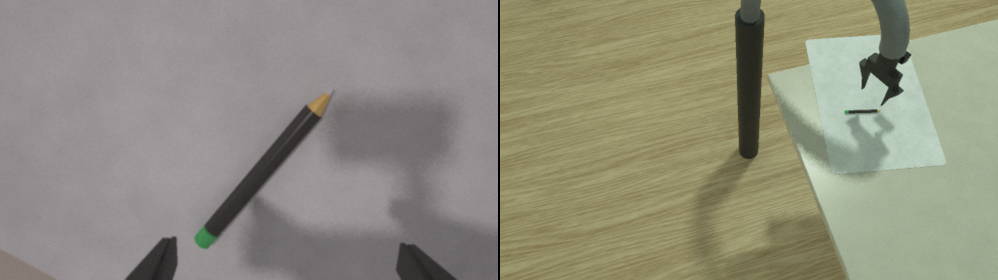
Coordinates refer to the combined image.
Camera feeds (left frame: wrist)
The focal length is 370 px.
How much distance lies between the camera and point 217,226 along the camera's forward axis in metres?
0.18

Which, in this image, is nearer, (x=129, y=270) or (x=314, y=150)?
(x=314, y=150)

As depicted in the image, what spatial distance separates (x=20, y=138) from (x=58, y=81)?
0.04 meters

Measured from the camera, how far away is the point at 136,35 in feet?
0.53

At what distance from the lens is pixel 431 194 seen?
181 mm

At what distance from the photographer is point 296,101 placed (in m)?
0.17

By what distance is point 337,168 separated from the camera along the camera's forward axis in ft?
0.58

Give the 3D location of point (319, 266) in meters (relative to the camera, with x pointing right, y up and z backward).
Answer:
(0.037, -0.066, -0.195)

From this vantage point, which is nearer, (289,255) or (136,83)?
(136,83)

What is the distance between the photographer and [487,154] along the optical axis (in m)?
0.17

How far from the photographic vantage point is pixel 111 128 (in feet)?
0.57

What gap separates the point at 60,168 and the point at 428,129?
0.572 ft

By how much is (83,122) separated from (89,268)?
81mm

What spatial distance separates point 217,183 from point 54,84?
0.09 meters

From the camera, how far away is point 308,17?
157mm

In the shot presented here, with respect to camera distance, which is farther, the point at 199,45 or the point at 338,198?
the point at 338,198

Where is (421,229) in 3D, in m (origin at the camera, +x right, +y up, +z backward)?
(0.086, -0.045, -0.187)
